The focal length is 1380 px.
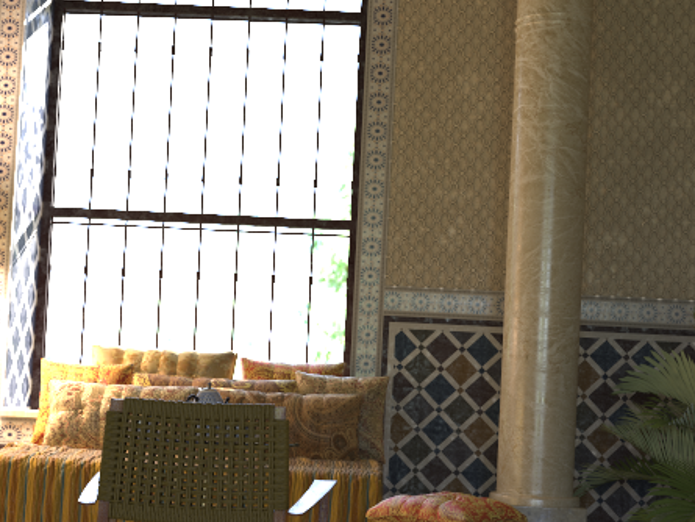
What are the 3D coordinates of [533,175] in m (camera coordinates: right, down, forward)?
(1.38, -0.63, 10.33)

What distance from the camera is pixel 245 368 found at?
10992 millimetres

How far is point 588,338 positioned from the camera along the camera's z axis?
11.1 metres

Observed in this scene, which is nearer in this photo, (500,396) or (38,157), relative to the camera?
(500,396)

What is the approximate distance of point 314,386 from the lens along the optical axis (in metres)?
10.6

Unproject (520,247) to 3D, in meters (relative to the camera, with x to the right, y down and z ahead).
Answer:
(1.29, -0.10, 10.33)

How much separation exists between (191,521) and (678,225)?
736 cm

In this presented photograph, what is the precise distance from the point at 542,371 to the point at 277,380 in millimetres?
2065

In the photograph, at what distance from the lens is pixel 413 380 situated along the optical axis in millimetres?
11087

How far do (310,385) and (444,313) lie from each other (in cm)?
129

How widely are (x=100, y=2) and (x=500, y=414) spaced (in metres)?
5.24

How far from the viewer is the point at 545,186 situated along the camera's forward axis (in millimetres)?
10295

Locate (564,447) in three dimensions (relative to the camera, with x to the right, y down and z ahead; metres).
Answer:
(1.60, 1.38, 10.15)

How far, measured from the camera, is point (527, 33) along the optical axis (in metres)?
10.5

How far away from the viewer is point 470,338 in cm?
1111

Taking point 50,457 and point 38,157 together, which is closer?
point 50,457

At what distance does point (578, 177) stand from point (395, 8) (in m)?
2.20

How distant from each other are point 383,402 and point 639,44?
3.59 metres

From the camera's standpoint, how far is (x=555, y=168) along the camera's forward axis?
33.8 feet

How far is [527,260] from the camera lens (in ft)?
33.7
